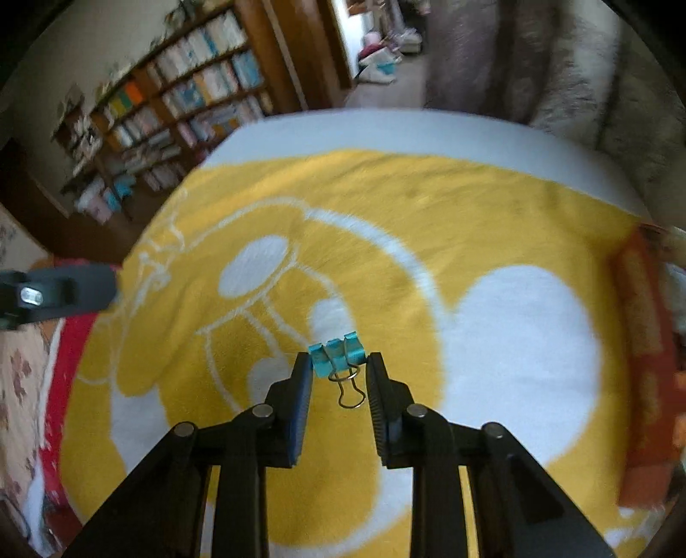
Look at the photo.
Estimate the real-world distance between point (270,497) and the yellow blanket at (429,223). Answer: 0.242 m
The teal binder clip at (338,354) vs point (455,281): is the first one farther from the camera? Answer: no
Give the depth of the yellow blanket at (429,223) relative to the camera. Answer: 0.213 m
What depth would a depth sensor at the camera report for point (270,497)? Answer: 0.128 m
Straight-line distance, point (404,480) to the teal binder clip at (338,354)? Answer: 0.091 m
